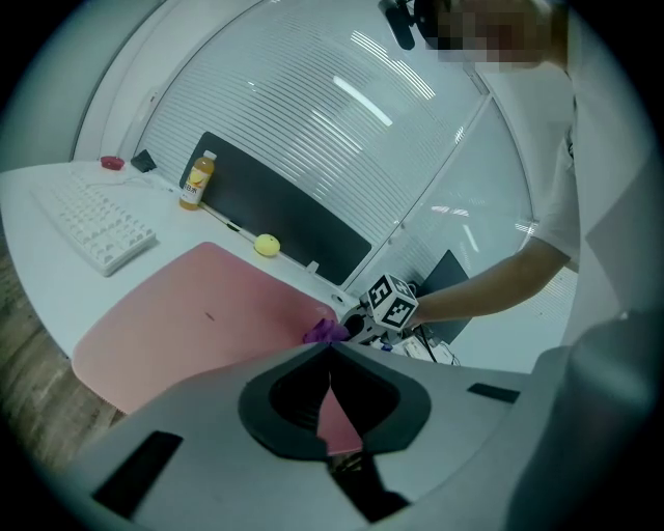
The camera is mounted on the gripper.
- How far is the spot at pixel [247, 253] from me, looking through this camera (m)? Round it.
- I'd estimate 0.45 m.
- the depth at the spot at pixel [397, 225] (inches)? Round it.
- That's 26 in.
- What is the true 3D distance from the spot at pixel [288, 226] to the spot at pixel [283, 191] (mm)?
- approx 127 mm
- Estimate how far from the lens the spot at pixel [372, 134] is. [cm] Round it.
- Somewhere near 49 cm.
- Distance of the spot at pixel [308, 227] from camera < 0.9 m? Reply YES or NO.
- YES
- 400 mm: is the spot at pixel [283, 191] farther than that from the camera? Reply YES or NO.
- YES
